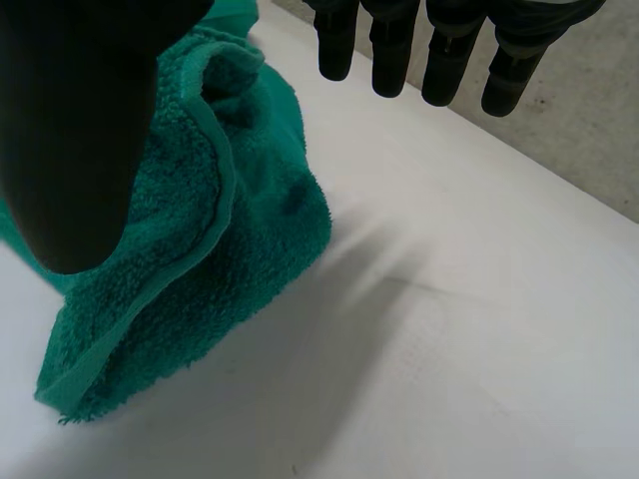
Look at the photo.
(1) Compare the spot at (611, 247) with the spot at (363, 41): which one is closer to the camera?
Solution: the spot at (611, 247)
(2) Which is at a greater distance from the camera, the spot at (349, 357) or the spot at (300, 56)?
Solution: the spot at (300, 56)
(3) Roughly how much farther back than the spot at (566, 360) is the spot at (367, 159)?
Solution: 4.5 inches
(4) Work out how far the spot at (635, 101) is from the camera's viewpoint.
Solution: 21.2 inches
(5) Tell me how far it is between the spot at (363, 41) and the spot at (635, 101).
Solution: 16.9 inches
